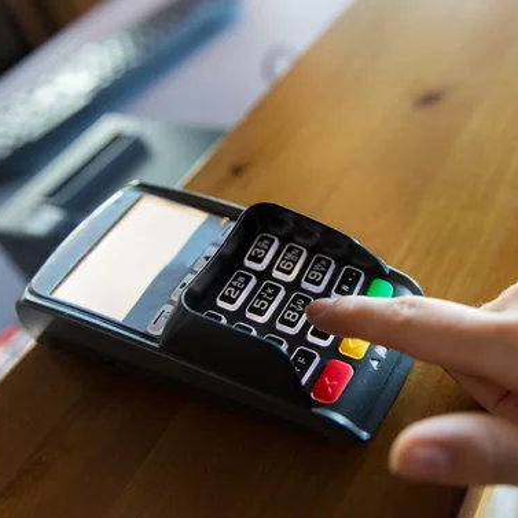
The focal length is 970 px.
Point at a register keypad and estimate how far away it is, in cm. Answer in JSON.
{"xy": [286, 302], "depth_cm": 36.6}
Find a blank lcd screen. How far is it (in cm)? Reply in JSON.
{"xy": [129, 257], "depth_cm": 38.9}
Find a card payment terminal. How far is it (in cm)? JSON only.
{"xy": [223, 304], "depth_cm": 35.9}
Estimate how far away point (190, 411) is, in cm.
36.0
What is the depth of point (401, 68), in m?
0.501
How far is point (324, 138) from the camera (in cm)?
46.7
